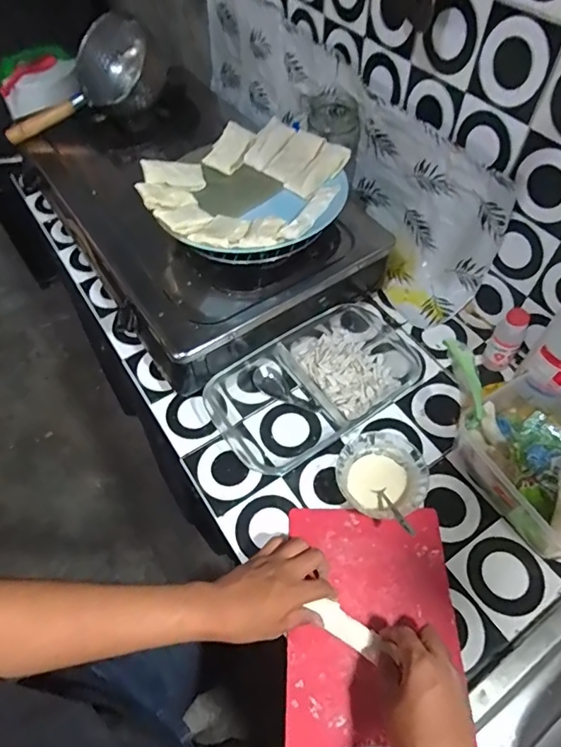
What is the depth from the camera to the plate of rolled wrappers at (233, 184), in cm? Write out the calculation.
Edges: (135, 187), (344, 167)
True span across the view ~ 30.5 cm
Span in pixels = sqrt((344 - 135)**2 + (187 - 167)**2) = 210 px
Focal length ~ 470 px
Depth = focal length * true span / span in pixels = 470 * 30.5 / 210 = 68.3 cm
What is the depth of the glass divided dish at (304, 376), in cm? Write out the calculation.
Edges: (225, 441), (395, 331)
True span across the view ~ 29.5 cm
Span in pixels = sqrt((395 - 225)**2 + (441 - 331)**2) = 202 px
Depth = focal length * true span / span in pixels = 470 * 29.5 / 202 = 68.6 cm
